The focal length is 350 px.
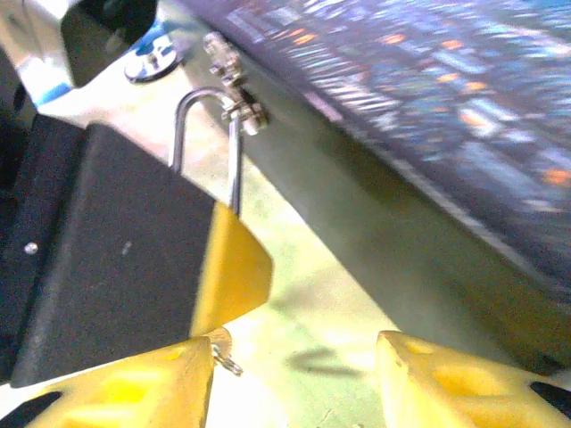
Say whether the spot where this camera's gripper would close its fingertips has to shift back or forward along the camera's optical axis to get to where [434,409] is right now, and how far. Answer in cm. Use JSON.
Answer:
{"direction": "back", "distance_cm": 3.5}

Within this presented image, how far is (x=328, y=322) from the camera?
134 millimetres

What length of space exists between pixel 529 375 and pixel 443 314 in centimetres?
2.7

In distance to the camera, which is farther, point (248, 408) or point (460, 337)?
point (248, 408)

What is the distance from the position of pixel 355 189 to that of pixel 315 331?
6.4cm

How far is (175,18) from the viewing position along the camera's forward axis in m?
0.15

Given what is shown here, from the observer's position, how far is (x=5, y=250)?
0.07 meters

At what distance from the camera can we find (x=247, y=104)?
12.5 cm

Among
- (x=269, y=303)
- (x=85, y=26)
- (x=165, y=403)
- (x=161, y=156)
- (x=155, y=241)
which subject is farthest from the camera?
(x=161, y=156)

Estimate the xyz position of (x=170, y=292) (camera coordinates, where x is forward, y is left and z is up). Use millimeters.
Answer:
(83, 28, -19)

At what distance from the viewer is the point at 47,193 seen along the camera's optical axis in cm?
7.8

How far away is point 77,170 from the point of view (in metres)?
0.08

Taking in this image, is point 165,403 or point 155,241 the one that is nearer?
point 165,403

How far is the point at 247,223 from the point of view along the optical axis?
6.65 inches

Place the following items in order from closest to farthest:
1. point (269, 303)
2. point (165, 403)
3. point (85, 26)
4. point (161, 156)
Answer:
point (165, 403) → point (85, 26) → point (269, 303) → point (161, 156)

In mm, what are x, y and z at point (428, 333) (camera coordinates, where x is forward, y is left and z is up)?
(108, -44, -37)

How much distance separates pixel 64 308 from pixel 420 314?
93 millimetres

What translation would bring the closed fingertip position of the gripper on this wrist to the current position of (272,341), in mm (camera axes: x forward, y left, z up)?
(41, 8, -13)

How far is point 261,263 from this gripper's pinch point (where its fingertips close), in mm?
30

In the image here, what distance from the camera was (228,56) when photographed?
111mm

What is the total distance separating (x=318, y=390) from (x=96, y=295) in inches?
3.25

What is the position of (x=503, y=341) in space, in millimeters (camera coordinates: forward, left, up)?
(76, -48, -28)

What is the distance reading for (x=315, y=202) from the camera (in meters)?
0.13

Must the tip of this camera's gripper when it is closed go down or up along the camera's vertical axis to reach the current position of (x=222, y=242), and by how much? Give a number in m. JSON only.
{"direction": "up", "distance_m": 0.029}

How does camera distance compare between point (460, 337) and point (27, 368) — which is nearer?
point (27, 368)

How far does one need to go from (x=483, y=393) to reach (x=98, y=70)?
15.5 centimetres

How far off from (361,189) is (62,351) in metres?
0.08
